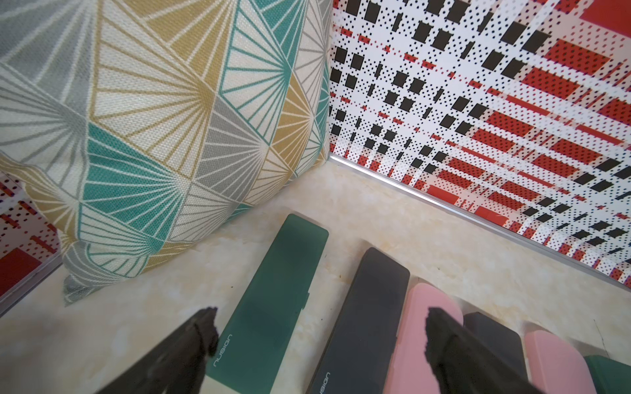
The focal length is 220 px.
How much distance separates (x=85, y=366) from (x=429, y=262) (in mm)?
436

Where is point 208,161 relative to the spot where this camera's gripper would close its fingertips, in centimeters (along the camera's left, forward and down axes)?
(9.7, 10.1, -7.8)

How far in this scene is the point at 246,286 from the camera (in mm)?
285

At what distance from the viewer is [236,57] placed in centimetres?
17.4

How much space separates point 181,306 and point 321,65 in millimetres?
311

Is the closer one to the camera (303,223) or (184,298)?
(184,298)

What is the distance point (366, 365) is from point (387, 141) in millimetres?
369

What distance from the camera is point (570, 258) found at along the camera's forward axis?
1.572ft

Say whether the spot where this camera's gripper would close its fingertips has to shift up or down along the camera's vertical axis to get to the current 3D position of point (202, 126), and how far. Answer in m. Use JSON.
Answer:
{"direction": "up", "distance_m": 0.102}

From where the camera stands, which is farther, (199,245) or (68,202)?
(199,245)

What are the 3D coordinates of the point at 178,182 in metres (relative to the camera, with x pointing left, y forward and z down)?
(0.121, 0.191, -0.010)

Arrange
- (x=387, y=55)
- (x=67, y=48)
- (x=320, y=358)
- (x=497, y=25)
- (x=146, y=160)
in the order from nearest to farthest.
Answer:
1. (x=67, y=48)
2. (x=146, y=160)
3. (x=320, y=358)
4. (x=497, y=25)
5. (x=387, y=55)

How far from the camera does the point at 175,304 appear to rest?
25.5 cm

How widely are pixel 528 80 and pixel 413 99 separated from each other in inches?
6.09

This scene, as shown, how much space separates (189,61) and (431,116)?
15.29 inches

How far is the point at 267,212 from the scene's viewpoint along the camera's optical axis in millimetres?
355

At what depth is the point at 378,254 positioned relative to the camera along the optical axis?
1.067 ft

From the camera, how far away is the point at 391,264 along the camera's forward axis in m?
0.320

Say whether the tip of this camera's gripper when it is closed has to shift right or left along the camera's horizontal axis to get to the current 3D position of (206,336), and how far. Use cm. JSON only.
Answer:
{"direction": "left", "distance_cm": 4.6}

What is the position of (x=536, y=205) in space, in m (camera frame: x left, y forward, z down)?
(-0.442, 0.450, 0.020)

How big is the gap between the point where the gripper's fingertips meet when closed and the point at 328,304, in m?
0.217

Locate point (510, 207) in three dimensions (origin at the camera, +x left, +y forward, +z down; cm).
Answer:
(-41.0, 47.3, 2.7)

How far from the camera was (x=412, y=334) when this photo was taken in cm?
27.8

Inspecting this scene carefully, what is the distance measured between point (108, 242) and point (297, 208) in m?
0.232

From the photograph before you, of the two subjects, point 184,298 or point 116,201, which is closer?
point 116,201

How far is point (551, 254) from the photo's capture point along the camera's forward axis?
464 millimetres

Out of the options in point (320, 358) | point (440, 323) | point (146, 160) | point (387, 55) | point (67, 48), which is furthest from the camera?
point (387, 55)
